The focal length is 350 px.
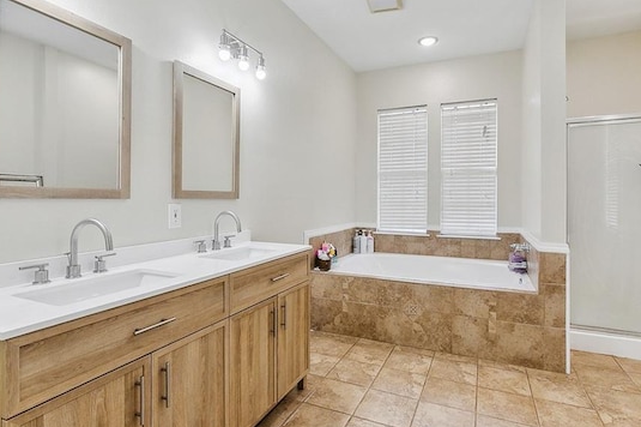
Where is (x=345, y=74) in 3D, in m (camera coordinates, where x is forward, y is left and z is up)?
(3.83, -0.29, 1.53)

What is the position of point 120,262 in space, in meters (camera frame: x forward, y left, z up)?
(1.51, 0.84, -0.21)

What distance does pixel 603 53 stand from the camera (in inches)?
123

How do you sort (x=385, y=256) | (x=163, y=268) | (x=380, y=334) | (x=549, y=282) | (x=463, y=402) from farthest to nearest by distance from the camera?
(x=385, y=256) > (x=380, y=334) > (x=549, y=282) > (x=463, y=402) > (x=163, y=268)

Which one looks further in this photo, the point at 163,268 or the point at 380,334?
the point at 380,334

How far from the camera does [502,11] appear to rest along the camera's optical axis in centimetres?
272

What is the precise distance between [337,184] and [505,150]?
1746mm

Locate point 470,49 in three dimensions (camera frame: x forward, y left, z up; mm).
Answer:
(3416, -1507, 1637)

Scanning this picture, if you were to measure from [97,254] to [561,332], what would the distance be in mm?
2701

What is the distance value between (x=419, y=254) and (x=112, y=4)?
10.7 feet

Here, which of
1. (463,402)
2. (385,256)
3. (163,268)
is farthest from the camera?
(385,256)

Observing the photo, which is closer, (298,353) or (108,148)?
(108,148)

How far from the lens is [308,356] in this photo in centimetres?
204

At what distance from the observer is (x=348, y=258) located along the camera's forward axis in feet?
12.0

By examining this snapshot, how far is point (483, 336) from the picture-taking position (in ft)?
8.01

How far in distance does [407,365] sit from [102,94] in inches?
92.3

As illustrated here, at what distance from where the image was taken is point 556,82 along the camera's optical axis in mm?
2263

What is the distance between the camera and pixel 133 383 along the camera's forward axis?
41.5 inches

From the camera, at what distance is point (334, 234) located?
3.50 meters

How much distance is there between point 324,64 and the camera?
3.35 m

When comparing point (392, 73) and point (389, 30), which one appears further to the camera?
point (392, 73)

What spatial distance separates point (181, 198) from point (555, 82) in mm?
2474

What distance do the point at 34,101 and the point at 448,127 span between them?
343 centimetres
